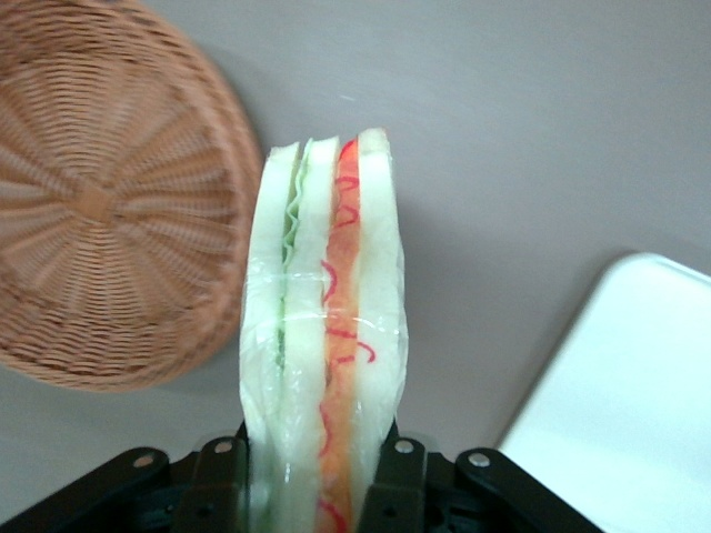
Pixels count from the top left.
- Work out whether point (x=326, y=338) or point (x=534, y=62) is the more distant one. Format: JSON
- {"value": "point (x=534, y=62)"}
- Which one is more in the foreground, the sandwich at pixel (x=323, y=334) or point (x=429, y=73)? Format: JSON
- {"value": "sandwich at pixel (x=323, y=334)"}
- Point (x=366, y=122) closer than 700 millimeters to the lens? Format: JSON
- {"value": true}
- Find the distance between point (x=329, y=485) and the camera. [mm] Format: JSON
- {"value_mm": 106}
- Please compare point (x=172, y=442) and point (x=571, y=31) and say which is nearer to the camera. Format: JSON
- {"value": "point (x=571, y=31)"}
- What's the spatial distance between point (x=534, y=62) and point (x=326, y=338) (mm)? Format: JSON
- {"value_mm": 287}
